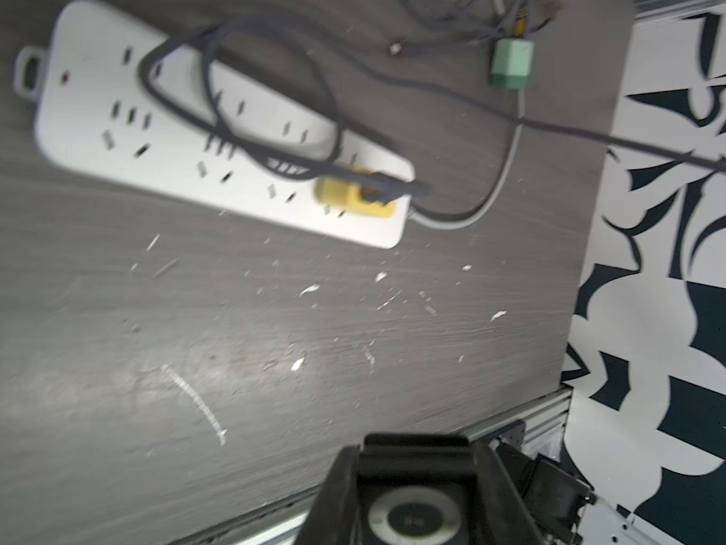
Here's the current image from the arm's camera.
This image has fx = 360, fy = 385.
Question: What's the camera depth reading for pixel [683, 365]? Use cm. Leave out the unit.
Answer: 58.5

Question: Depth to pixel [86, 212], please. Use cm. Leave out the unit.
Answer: 21.5

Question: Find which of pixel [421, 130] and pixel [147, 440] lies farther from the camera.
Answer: pixel [421, 130]

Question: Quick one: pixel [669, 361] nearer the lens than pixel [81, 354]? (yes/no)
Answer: No.

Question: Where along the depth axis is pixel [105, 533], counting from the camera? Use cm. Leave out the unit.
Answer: 25.4

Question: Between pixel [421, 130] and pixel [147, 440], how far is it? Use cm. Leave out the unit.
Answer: 31.8

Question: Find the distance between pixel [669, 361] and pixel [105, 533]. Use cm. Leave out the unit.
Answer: 80.5

